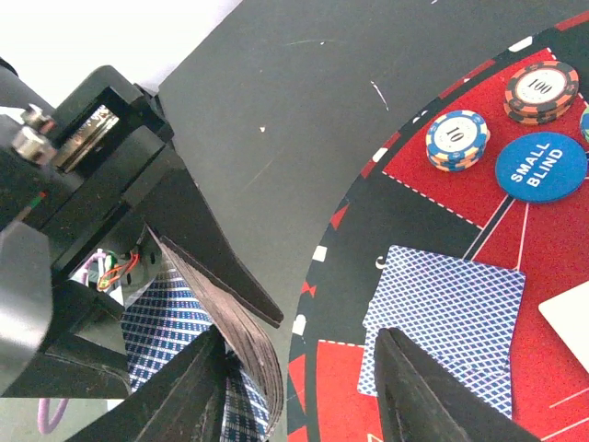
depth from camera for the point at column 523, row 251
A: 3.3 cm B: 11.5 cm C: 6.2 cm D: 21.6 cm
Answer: D
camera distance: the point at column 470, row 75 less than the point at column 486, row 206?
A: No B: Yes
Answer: A
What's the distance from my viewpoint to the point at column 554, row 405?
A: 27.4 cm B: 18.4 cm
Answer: B
